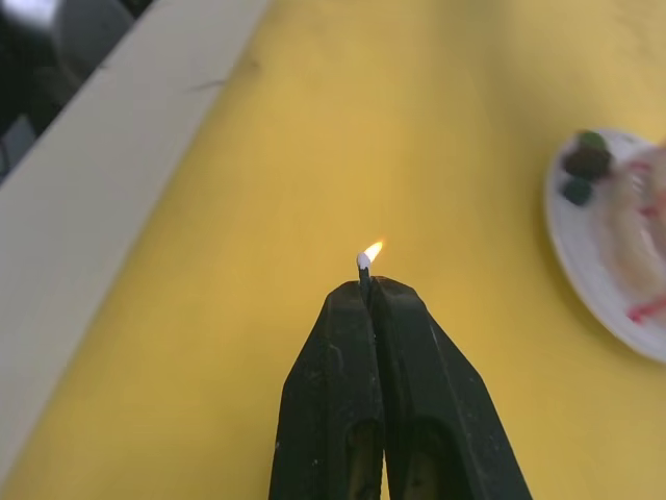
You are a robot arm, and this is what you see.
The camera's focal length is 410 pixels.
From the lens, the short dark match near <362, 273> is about 10.1 cm away.
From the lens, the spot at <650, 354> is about 17.2 cm away.
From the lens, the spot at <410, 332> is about 7.1 cm away.
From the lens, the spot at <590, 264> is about 17.4 cm away.
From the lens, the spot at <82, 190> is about 15.3 cm away.
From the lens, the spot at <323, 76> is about 18.5 cm away.
